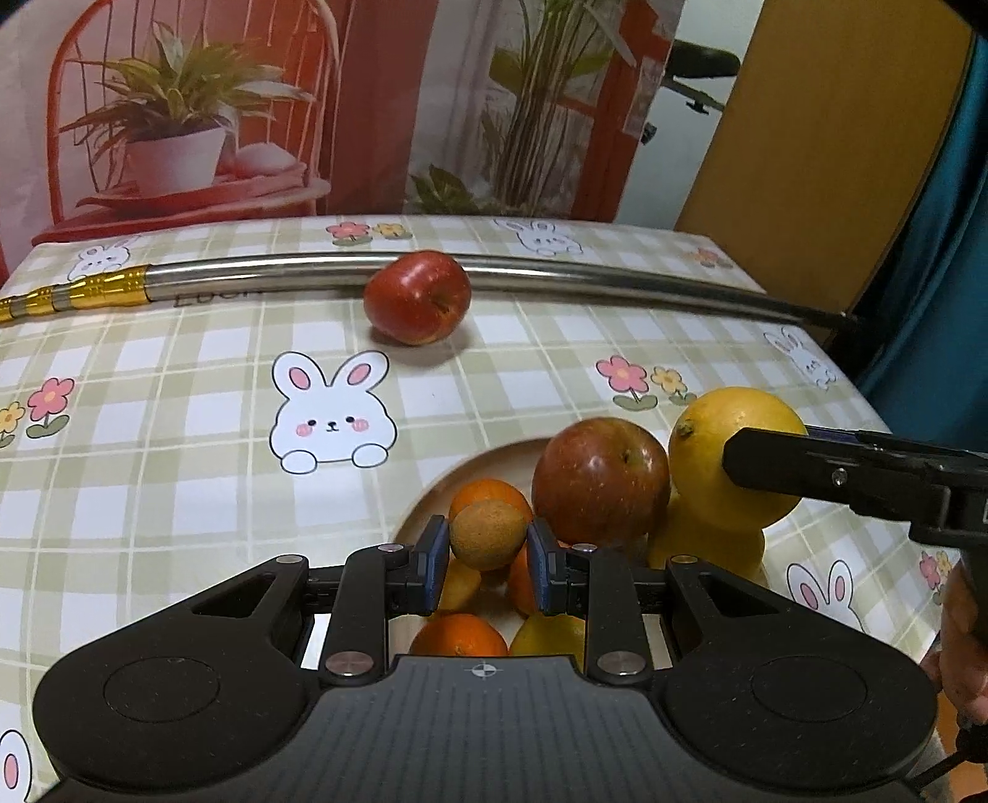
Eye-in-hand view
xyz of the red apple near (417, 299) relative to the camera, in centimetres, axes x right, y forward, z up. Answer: [-3.9, 25.8, 6.8]
